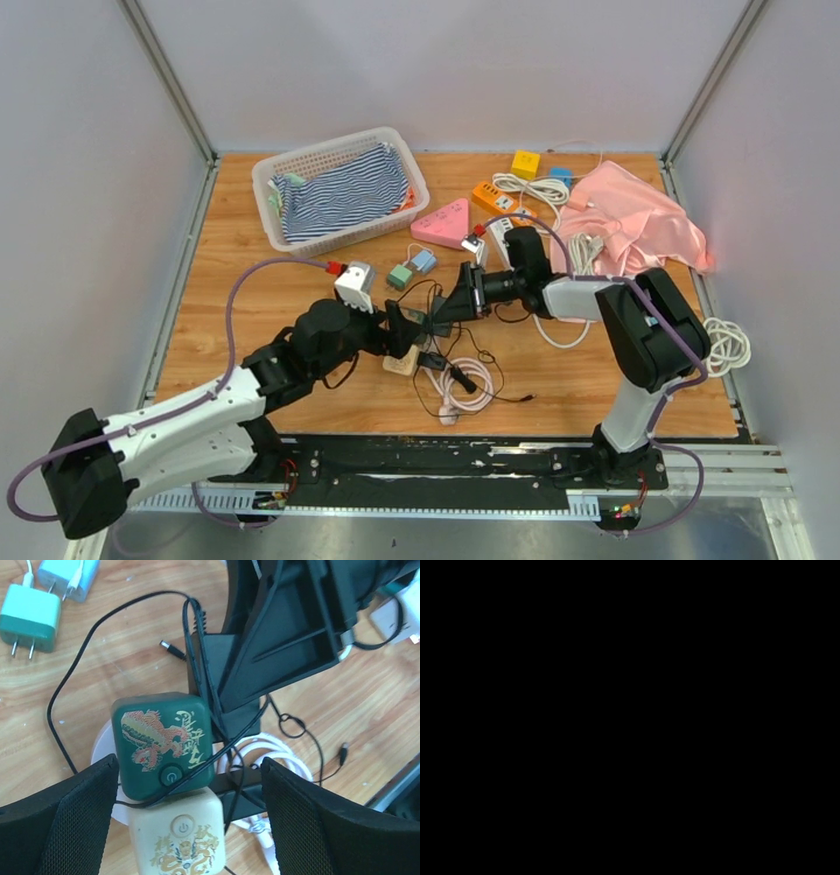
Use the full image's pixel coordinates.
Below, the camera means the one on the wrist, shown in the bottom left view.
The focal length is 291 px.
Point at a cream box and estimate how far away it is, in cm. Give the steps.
Pixel: (178, 843)
Edges: (135, 850), (223, 829)
Span in the image = √((223 − 135)² + (850 − 829)²) = 90 px
Physical span ≈ 5.3 cm
Depth = focal length × physical span / span in the image = 291 × 5.3 / 90 = 17.1 cm
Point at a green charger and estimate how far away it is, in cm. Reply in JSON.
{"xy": [29, 620], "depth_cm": 23.3}
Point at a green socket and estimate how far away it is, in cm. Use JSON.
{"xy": [161, 744], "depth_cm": 15.8}
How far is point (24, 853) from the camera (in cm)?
6.6
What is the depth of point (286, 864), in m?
0.107
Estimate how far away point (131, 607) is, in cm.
29.8
